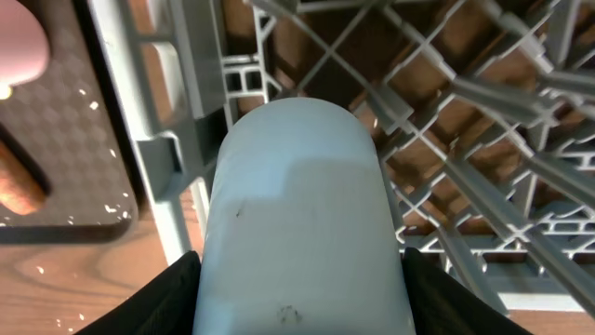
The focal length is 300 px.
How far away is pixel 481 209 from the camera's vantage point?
155mm

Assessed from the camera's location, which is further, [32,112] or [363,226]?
[32,112]

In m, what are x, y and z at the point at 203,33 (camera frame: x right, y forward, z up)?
(-0.052, 0.171, 0.075)

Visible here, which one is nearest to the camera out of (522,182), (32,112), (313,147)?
(313,147)

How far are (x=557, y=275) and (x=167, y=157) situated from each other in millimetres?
228

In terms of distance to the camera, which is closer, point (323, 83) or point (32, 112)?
point (323, 83)

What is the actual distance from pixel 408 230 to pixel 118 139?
0.791 feet

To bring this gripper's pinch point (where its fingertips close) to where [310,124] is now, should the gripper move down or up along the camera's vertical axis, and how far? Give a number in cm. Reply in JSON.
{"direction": "up", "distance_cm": 4.9}

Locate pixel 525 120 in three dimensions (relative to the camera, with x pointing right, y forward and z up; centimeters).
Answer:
(9.0, 11.6, 1.8)

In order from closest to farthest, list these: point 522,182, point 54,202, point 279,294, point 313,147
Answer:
point 279,294 → point 313,147 → point 522,182 → point 54,202

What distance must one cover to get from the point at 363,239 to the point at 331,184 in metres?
0.017

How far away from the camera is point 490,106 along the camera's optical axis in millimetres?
143

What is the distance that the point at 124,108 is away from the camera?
0.404ft

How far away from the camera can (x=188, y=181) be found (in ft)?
0.512

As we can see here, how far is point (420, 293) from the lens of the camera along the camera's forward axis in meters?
0.083

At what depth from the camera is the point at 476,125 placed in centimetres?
20.3

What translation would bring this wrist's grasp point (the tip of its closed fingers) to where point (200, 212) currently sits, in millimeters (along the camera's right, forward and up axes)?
(-53, 77, 8)

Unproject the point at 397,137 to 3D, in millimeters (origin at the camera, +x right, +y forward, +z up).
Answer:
(70, 206, 20)

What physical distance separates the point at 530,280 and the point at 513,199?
0.068 meters

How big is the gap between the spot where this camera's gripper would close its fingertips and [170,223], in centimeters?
7.7

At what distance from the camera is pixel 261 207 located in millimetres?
84

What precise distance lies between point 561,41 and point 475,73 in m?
0.046

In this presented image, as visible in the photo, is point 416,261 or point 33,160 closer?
point 416,261

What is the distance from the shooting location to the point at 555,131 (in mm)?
190

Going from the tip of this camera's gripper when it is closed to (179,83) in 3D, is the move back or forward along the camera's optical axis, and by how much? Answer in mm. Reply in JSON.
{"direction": "forward", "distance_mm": 57}

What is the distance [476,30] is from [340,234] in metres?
0.172

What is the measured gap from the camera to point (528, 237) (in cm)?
19.9
